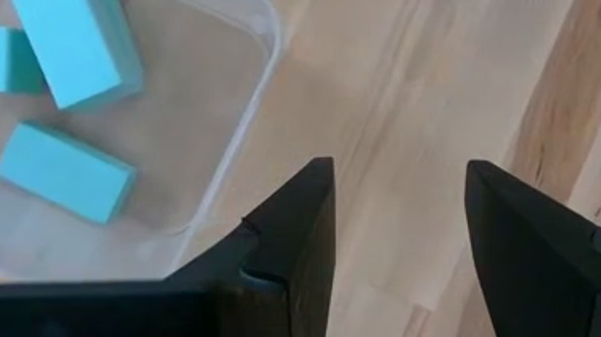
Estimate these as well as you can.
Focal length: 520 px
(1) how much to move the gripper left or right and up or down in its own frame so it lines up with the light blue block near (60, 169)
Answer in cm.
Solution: left 16.3 centimetres / down 6.5 centimetres
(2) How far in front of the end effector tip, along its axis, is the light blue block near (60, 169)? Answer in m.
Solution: 0.130 metres
